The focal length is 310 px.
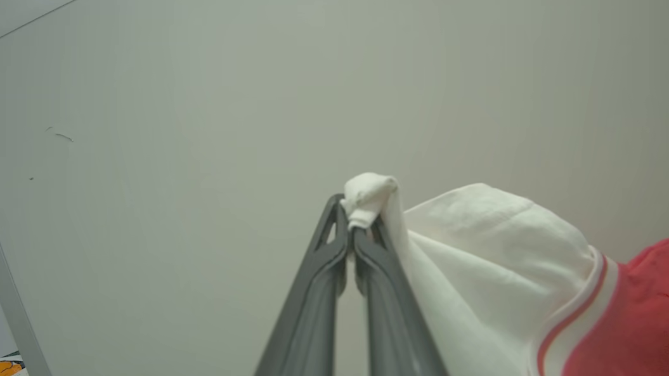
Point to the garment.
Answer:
(661, 319)

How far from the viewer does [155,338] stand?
391 millimetres

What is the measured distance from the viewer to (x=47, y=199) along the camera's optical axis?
15.60 inches

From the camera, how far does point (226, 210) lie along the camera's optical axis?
378 mm

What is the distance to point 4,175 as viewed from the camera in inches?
15.85

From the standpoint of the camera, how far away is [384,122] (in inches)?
14.22

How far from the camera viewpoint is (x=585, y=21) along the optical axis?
339 mm

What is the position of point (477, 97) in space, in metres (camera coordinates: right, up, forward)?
(0.166, 0.105, 0.353)

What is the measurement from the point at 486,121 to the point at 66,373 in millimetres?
628

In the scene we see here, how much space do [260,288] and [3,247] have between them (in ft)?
1.20

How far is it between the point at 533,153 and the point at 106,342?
58.1 centimetres

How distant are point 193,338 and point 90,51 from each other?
38.8 cm

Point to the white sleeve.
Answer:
(490, 250)

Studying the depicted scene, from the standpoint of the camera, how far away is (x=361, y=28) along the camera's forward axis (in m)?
0.36

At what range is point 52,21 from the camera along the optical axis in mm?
385

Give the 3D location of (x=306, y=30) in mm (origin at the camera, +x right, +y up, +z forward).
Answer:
(-33, 187, 362)

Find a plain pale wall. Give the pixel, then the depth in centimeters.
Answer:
(186, 155), 38.1 centimeters
